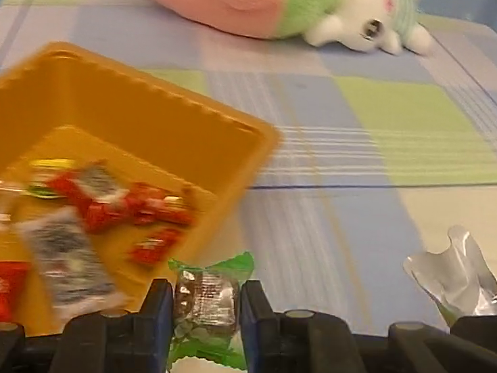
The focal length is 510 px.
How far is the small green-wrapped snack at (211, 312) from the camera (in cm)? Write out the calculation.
Real size: about 3.0 cm
Edges: (211, 265), (211, 360)
Apparent size = 360 - 265 = 95 px
Distance from the camera = focal length * real size / apparent size = 510 * 3.0 / 95 = 16.1 cm
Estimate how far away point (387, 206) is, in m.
0.409
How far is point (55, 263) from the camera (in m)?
0.303
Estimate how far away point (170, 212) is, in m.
0.358
